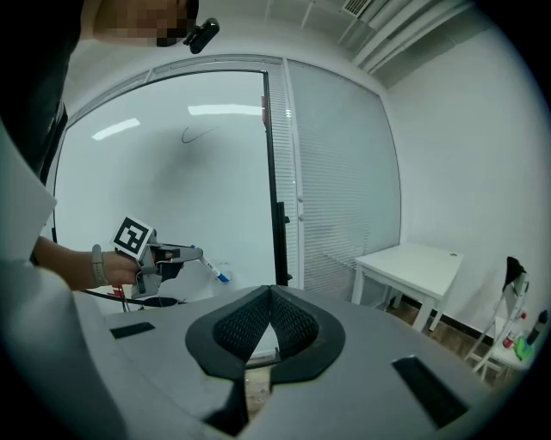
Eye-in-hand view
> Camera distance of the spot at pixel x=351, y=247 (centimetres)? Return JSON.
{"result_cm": 82.8}
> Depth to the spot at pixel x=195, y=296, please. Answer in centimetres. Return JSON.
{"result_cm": 35.5}
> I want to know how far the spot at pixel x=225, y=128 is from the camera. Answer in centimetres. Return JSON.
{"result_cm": 35.0}
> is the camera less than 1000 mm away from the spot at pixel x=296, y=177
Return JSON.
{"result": true}
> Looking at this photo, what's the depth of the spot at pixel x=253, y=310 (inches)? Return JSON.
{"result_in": 3.1}
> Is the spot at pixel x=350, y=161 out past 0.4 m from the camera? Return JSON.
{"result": true}
